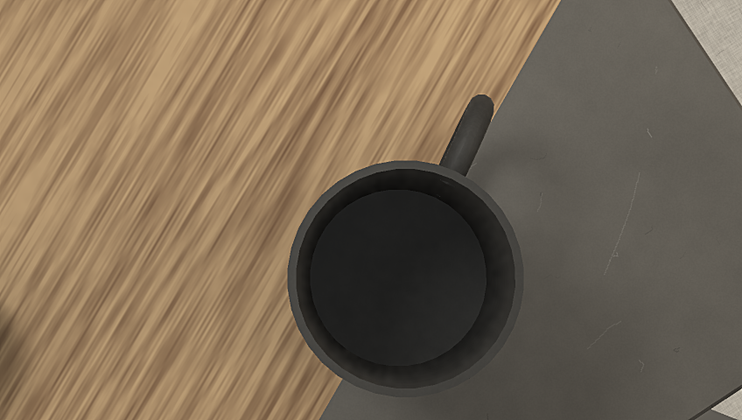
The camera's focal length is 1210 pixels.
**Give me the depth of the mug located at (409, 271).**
It's 52.4 cm away.

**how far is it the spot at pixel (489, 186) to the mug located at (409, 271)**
Roughly 5.2 cm in a straight line.

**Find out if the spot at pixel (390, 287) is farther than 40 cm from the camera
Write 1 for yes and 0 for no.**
1

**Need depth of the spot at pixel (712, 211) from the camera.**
That's 53.0 cm.

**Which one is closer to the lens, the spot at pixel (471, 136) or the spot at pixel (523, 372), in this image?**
The spot at pixel (471, 136) is nearer the lens.

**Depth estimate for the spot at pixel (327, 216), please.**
It's 48.4 cm away.

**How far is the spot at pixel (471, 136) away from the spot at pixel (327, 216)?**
Estimated: 7.6 cm.

